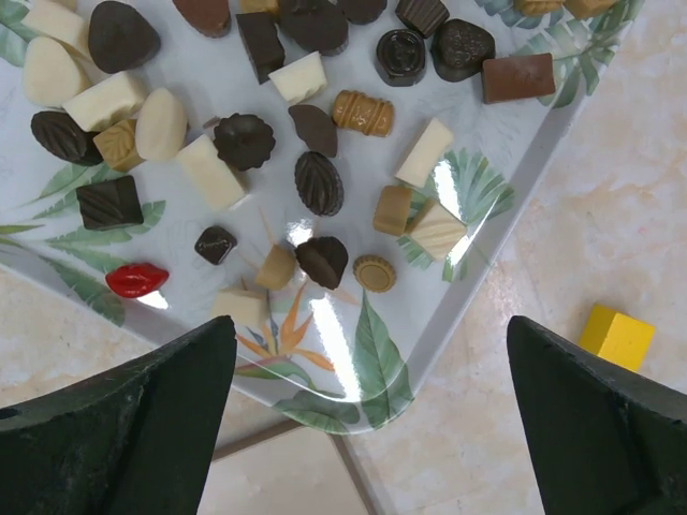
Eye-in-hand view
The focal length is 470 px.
Measured from the camera, the closer of point 418,313 and point 102,416 is point 102,416.
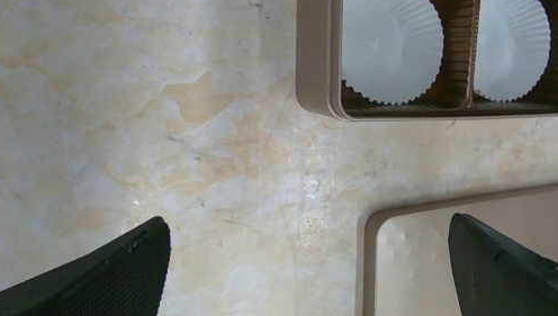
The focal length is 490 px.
Measured from the camera, the closer of point 74,109 and point 390,274 is point 74,109.
